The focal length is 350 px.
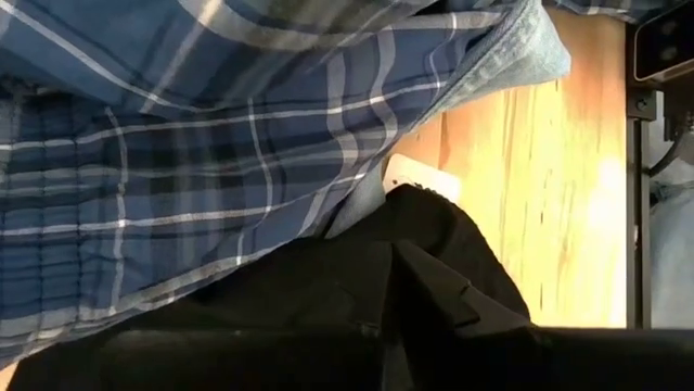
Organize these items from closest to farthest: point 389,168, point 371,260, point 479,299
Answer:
point 479,299
point 371,260
point 389,168

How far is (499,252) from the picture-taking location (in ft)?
0.80

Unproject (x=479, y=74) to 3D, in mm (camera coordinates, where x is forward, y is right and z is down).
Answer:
(153, 57, -54)

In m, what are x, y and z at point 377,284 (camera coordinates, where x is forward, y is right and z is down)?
(0.075, 0.006, 0.018)

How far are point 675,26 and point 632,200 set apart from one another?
0.414 ft

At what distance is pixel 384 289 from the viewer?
73 millimetres

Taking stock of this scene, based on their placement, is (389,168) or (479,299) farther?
(389,168)

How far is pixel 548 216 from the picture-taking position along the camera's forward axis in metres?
0.25

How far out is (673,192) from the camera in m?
0.27

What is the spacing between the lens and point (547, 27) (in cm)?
16.2

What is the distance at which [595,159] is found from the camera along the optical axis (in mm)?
264

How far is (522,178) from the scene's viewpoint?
0.25 metres

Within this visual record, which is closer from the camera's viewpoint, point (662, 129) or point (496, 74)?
point (496, 74)

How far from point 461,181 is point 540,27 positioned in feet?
0.36

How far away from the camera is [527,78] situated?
0.17 meters

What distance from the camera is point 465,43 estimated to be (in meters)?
0.14

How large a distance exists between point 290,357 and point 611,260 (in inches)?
11.68

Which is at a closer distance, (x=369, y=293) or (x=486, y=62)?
(x=369, y=293)

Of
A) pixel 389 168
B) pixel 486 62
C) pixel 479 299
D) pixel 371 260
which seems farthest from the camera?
pixel 389 168

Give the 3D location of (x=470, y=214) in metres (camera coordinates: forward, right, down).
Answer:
(0.243, 0.083, 0.011)

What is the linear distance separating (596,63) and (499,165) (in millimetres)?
125

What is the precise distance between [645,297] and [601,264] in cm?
4.2
